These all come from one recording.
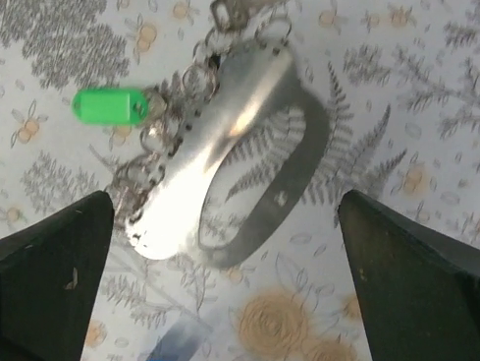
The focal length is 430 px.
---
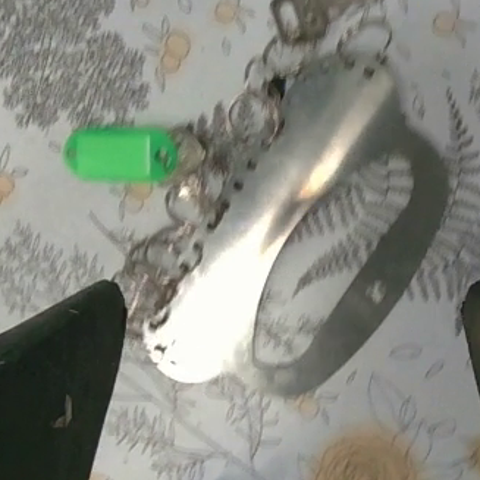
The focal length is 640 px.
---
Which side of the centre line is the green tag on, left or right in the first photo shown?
left

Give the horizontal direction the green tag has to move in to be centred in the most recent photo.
right

